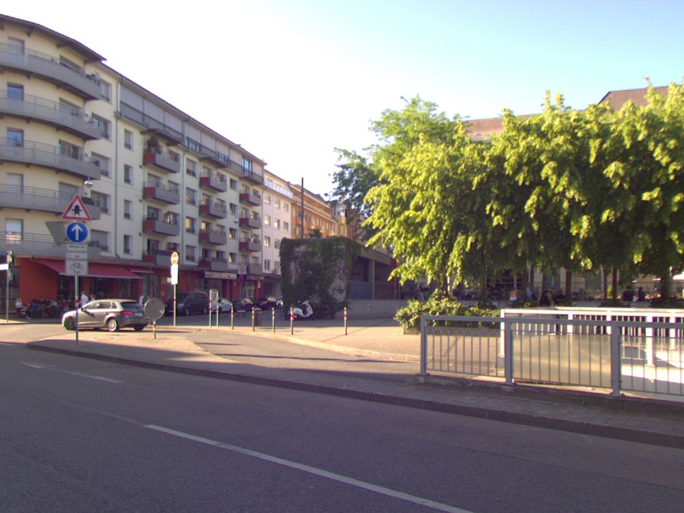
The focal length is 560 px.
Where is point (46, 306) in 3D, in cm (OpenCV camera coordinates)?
(-1900, 312, 3476)

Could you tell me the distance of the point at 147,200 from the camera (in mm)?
47696

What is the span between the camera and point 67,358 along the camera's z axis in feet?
42.3

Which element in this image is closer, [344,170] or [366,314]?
[366,314]

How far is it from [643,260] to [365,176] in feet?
74.3

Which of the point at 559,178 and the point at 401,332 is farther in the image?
the point at 401,332

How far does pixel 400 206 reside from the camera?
1996 centimetres

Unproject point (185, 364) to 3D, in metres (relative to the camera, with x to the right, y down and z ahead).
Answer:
(-3.22, 2.16, 11.29)

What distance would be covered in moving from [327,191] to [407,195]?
57.9 ft

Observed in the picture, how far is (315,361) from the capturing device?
12.7 metres

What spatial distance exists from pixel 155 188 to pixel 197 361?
1491 inches

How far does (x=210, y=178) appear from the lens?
56.5 meters

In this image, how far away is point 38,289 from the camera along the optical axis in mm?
35430

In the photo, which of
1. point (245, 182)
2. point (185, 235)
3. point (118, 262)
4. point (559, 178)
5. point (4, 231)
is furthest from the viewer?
point (245, 182)

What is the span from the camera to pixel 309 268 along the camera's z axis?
3518cm

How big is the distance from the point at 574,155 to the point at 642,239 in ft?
11.6

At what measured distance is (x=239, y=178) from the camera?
66582mm

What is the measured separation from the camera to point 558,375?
770 cm

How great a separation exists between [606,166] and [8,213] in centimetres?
3340

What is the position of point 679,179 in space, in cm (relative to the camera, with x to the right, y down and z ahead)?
(975, -217, 1703)

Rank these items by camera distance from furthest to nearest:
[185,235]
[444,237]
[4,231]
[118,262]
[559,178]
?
[185,235] > [118,262] > [4,231] > [444,237] > [559,178]

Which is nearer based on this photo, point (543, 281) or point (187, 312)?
point (187, 312)

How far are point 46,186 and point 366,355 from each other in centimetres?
3061
